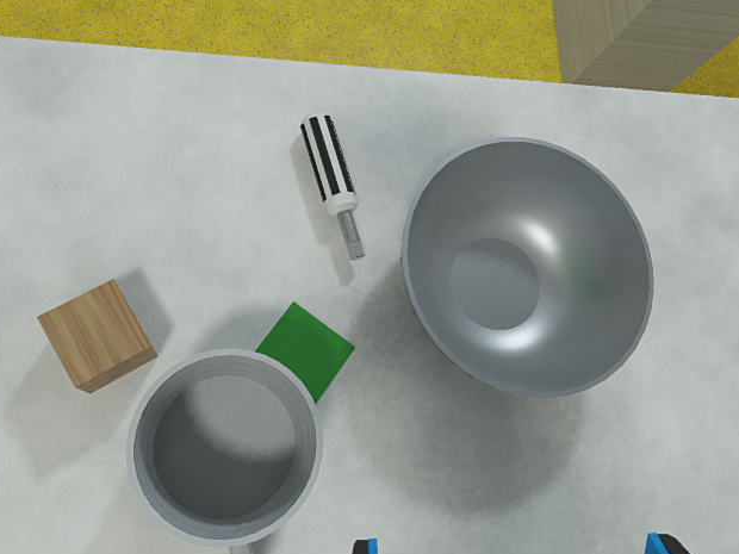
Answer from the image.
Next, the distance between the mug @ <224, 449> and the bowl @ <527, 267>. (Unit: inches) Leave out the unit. 8.8
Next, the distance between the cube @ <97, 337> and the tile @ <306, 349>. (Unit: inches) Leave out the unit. 4.6
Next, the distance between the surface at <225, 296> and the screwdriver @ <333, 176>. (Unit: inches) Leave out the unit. 3.8
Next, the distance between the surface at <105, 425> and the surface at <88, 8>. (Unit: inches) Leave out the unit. 50.1
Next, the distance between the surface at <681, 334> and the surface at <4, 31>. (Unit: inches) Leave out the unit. 54.7
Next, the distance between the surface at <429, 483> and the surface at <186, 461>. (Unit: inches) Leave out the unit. 5.6
